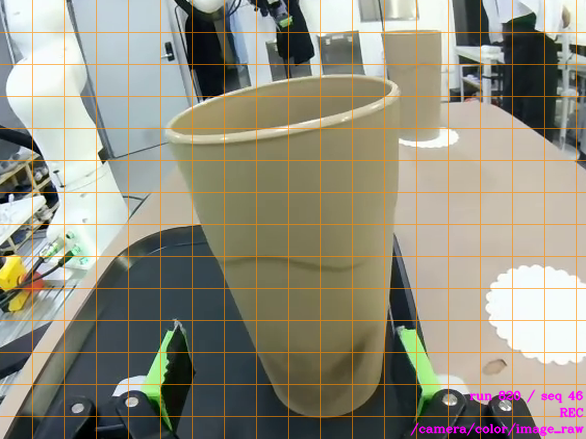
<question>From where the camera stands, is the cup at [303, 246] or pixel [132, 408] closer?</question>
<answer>pixel [132, 408]</answer>
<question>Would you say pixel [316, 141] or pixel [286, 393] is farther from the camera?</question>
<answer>pixel [286, 393]</answer>
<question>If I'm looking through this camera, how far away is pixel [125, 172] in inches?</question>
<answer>133.6</answer>
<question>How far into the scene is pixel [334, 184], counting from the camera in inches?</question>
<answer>4.2</answer>
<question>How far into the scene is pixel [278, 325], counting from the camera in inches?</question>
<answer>5.6</answer>
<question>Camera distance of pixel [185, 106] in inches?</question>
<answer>147.9</answer>
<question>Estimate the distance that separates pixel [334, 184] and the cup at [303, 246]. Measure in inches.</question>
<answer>0.9</answer>
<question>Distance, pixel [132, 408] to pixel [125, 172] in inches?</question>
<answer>145.6</answer>
